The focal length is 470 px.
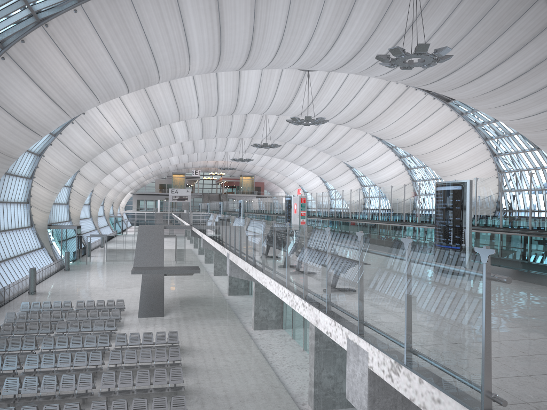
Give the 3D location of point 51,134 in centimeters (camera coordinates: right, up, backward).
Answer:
(-1900, 600, -4045)

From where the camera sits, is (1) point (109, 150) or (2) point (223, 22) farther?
(1) point (109, 150)

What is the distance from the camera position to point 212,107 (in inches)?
1891

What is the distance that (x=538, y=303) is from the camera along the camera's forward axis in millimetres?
6724

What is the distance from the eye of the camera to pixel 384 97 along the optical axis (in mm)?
48170

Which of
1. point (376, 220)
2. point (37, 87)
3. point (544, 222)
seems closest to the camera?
point (544, 222)

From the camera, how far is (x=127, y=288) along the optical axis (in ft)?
119

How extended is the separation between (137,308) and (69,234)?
25216 mm

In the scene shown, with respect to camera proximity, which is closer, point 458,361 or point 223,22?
point 458,361

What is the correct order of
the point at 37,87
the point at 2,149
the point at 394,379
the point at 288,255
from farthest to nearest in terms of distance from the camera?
the point at 2,149
the point at 37,87
the point at 288,255
the point at 394,379

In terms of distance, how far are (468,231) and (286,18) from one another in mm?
22585

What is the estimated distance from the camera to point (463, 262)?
3.17 m

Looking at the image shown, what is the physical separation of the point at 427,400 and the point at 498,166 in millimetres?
54450

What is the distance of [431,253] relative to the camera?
3560 mm

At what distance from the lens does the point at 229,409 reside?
48.2 feet

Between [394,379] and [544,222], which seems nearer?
[394,379]

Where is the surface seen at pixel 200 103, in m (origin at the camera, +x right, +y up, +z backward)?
(-7.20, 9.99, -46.75)

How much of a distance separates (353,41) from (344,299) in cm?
2867

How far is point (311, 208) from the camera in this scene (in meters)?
26.8

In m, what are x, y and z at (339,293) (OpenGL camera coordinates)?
(0.75, -1.01, -5.38)

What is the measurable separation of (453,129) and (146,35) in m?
35.9

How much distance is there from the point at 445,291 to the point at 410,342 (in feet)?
2.26

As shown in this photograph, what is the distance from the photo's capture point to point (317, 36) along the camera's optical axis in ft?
98.7
